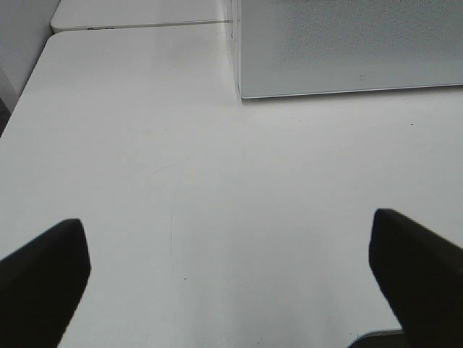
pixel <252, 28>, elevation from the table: 126 mm
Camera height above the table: 358 mm
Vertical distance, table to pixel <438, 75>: 29 mm
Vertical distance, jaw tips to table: 246 mm
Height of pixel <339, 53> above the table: 78 mm
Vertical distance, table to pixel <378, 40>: 92 mm
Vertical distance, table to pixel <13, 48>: 51 mm
